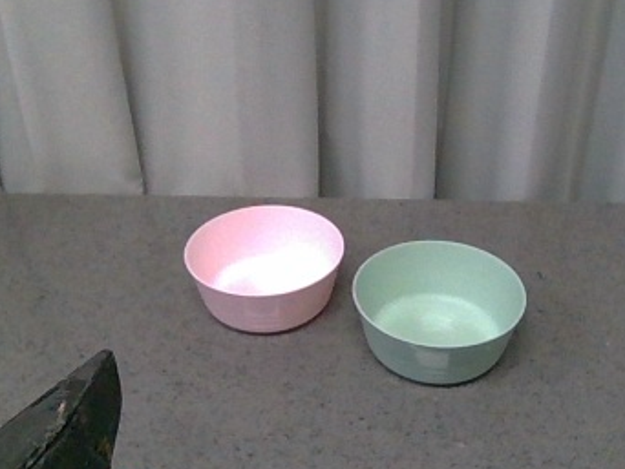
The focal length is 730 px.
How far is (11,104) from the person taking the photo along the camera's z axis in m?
0.689

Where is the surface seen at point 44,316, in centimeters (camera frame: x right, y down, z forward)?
(-20.4, 6.3, 56.6)

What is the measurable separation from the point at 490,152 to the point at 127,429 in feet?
1.407

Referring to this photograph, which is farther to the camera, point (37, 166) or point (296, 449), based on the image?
point (37, 166)

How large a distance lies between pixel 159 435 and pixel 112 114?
34.0 centimetres

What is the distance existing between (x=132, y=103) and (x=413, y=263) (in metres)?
0.324

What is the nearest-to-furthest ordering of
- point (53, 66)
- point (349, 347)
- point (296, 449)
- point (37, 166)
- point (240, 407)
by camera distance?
point (296, 449)
point (240, 407)
point (349, 347)
point (53, 66)
point (37, 166)

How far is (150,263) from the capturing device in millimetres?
620

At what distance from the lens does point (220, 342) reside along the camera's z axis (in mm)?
534

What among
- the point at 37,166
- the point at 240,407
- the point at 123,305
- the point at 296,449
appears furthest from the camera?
the point at 37,166

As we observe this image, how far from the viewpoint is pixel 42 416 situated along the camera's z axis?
85 mm

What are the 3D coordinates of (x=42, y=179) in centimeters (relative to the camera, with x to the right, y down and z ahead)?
(-26.4, -5.4, 72.3)

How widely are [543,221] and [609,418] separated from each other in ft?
0.803

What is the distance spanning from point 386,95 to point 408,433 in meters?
0.324

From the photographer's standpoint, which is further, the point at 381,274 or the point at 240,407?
the point at 381,274

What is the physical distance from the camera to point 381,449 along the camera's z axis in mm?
444

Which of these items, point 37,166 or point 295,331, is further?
point 37,166

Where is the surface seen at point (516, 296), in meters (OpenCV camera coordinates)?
(0.141, 0.043, 0.500)

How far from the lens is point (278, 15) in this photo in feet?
2.022

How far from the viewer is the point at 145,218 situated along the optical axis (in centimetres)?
68.4

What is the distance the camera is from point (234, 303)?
520 mm

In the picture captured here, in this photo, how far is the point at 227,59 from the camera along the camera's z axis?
0.640 m

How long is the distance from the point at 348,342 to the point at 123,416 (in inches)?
6.33
